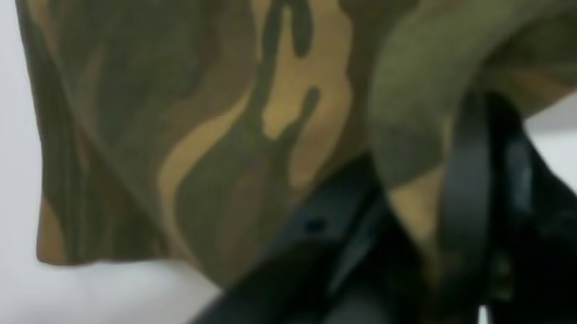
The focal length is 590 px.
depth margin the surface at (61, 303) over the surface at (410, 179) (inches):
8
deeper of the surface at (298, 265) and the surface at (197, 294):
surface at (197, 294)
